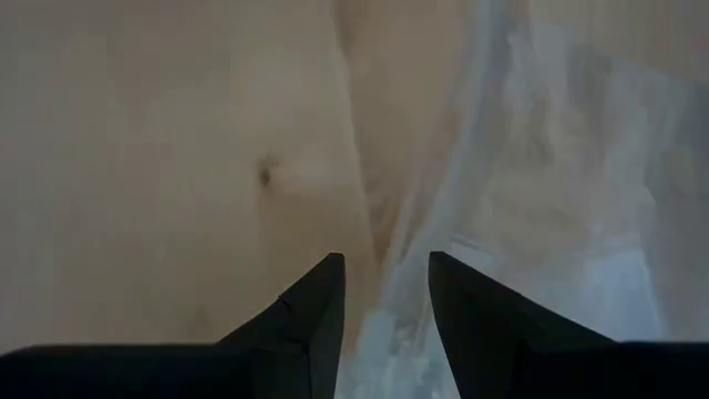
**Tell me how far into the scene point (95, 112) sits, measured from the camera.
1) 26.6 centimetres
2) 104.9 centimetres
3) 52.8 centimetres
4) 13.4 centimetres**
4

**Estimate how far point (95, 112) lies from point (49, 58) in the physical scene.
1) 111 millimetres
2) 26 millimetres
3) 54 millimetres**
2

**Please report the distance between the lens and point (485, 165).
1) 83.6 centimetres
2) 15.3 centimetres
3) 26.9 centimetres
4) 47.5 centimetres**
2

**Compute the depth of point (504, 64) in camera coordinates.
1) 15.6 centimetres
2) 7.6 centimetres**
1

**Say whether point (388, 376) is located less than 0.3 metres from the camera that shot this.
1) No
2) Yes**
2

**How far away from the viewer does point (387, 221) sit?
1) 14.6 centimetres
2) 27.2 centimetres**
1

